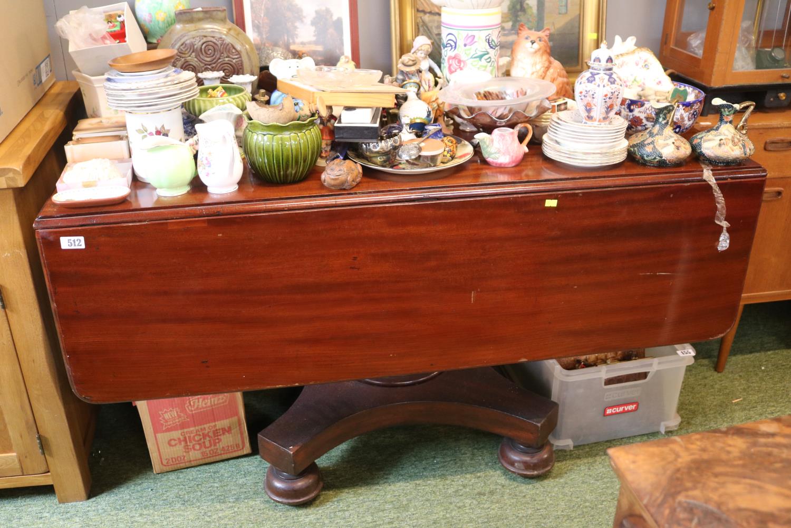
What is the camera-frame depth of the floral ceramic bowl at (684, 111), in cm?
165.6
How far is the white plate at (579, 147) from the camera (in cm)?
152.7
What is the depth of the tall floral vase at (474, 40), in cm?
171.3
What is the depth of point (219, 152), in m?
1.42
